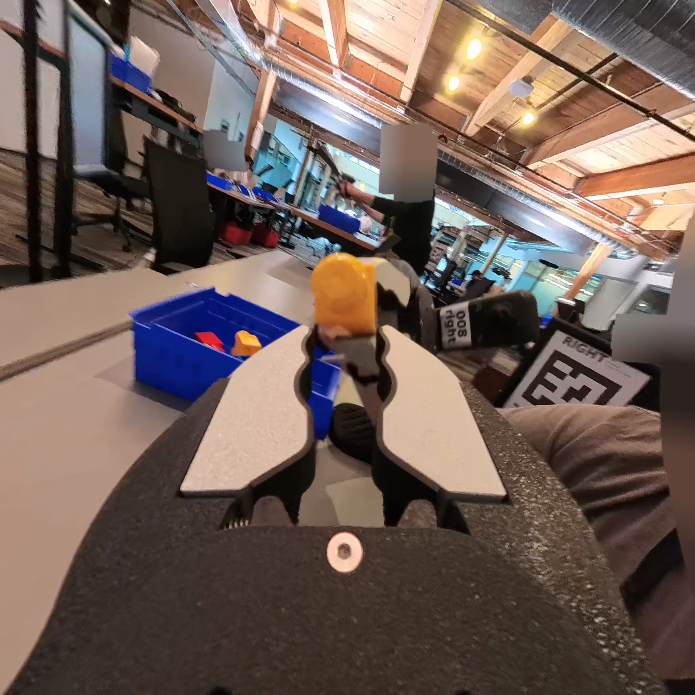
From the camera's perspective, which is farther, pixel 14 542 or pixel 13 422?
pixel 13 422

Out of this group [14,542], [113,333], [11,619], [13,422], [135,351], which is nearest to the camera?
[11,619]

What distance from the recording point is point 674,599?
23.8 cm

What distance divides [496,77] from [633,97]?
5.236 ft

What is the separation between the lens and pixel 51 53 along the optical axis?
5.053 feet

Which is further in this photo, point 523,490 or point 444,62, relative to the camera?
point 444,62

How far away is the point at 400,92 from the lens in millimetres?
4817

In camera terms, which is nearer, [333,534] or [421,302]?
[333,534]

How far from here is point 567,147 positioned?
4.052 metres

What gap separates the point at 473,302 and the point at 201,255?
154.6 centimetres

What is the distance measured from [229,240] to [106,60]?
4.029 m

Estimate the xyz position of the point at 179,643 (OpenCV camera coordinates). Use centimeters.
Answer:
(-2.3, 4.0, 4.0)

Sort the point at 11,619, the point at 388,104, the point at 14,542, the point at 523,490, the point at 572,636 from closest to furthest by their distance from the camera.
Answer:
the point at 572,636
the point at 523,490
the point at 11,619
the point at 14,542
the point at 388,104

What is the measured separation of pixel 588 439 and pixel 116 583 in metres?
0.433

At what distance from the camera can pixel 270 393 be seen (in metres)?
0.088

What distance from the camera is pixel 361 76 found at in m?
4.911

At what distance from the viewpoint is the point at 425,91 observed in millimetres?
4691

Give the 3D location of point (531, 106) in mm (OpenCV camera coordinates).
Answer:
(2529, -3314, 4031)

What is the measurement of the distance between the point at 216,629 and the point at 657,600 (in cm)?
38.7

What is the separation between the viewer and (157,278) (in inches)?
28.70

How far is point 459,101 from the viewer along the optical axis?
4622 mm

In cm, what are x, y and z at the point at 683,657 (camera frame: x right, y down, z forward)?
(25.1, 23.1, 21.8)

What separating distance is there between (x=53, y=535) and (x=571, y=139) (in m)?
5.868
